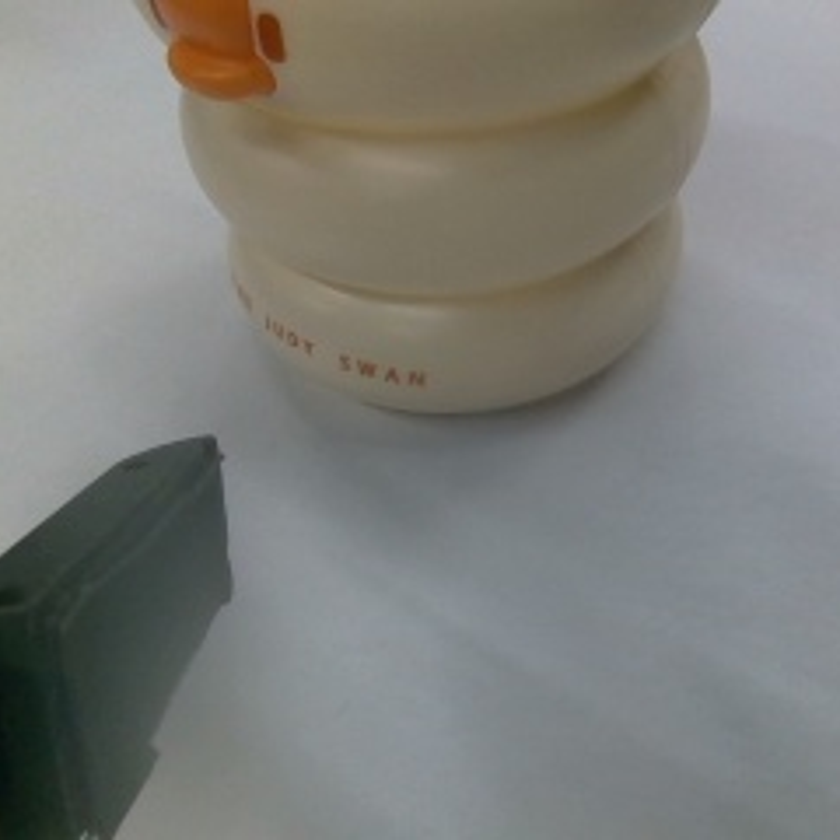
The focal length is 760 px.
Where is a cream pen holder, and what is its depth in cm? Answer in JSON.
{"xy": [446, 211], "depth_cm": 11.8}
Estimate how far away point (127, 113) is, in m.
0.25
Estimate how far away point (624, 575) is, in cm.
13.8
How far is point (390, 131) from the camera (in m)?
0.11
